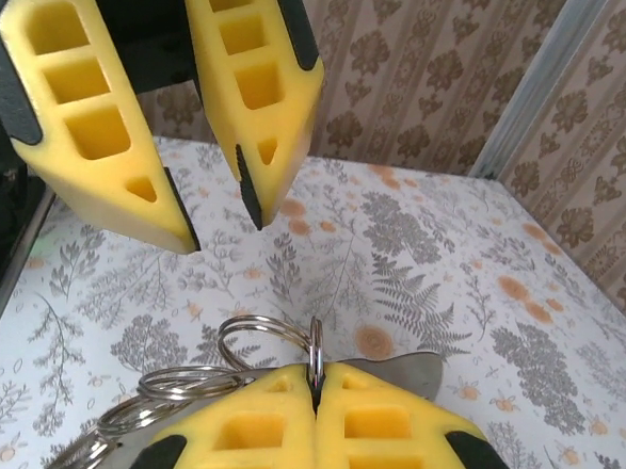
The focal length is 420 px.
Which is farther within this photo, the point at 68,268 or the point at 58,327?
the point at 68,268

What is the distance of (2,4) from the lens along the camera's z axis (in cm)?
8.4

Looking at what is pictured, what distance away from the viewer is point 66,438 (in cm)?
27.6

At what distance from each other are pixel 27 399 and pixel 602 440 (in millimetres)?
485

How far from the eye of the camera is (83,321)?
1.131 feet

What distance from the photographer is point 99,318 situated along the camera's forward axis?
0.350 meters

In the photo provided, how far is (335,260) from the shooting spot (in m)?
0.488

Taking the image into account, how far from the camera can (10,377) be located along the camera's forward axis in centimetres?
29.5

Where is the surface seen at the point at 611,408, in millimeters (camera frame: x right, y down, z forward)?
(301, 176, 421)

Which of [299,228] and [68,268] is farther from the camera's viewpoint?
[299,228]

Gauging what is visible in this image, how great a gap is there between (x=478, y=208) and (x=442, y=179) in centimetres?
8.4

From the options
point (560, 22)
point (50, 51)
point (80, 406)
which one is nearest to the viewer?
point (50, 51)

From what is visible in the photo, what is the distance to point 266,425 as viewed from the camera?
0.073 m

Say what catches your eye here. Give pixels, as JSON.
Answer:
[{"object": "keyring", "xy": [314, 348]}]

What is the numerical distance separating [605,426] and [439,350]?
168 millimetres

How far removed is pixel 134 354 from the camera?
334 mm

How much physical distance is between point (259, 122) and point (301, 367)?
0.055 m

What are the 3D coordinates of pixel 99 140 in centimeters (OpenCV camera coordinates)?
(-4.9, -2.1, 9.3)
